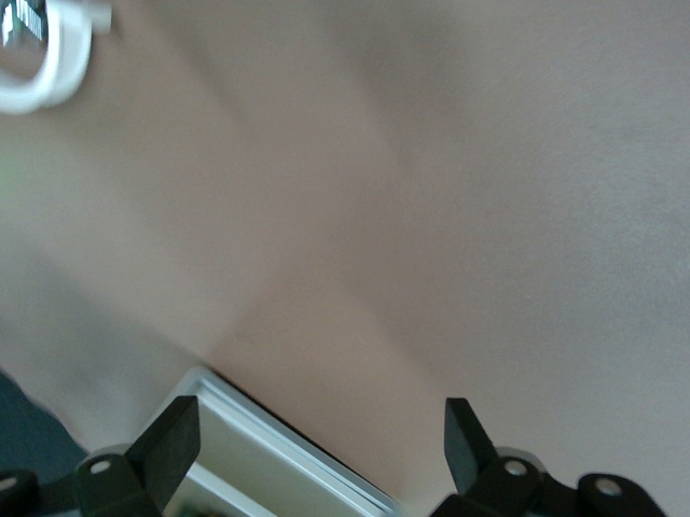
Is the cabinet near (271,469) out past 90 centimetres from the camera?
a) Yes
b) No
b) No
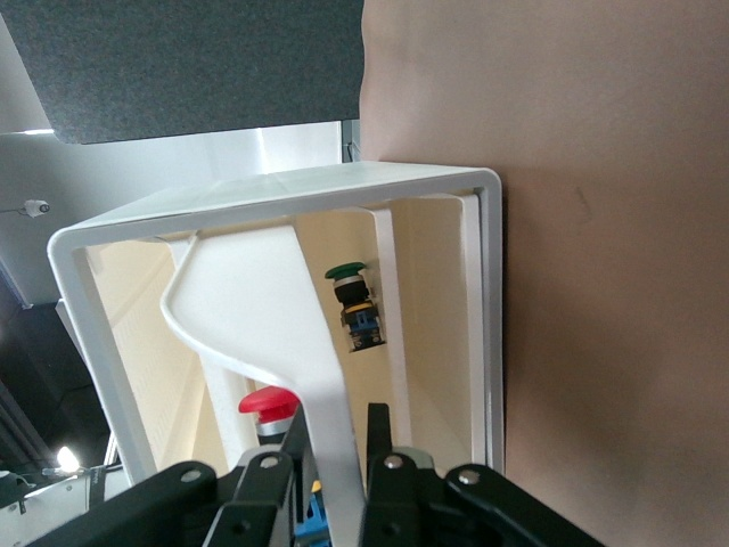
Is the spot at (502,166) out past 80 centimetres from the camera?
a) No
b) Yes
a) No
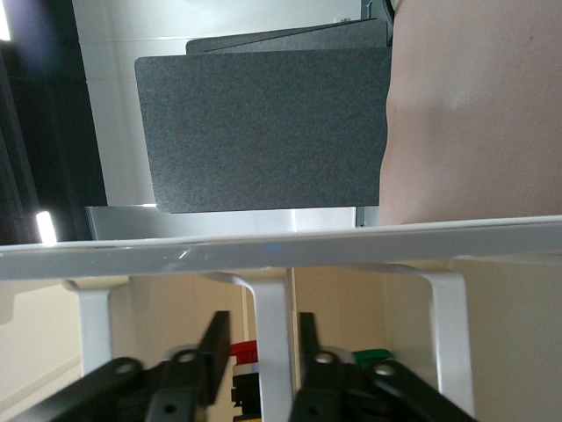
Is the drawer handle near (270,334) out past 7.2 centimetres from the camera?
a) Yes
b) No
a) Yes
